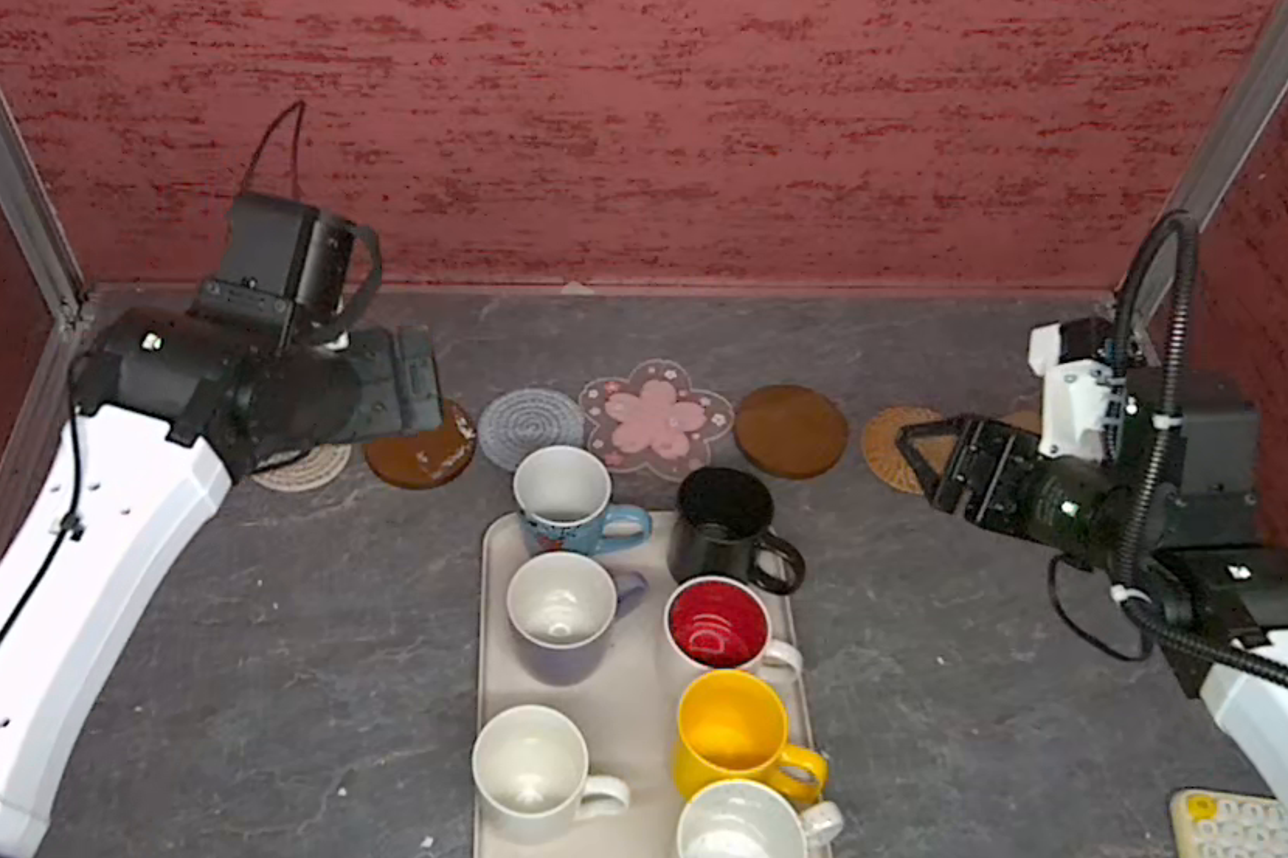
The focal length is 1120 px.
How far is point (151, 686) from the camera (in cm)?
94.6
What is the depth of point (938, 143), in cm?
111.3
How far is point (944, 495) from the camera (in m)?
0.718
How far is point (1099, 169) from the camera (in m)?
1.144
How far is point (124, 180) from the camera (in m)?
1.165
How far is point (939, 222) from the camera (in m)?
1.190
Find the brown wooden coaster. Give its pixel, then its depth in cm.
(792, 432), 111.5 cm
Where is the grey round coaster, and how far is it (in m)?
(515, 422), 1.116 m
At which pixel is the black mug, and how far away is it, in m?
(722, 528), 0.997 m
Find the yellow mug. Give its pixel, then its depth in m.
(730, 726), 0.897 m
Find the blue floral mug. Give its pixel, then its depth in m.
(562, 491), 0.996 m
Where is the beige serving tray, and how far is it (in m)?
(650, 798), 0.882 m
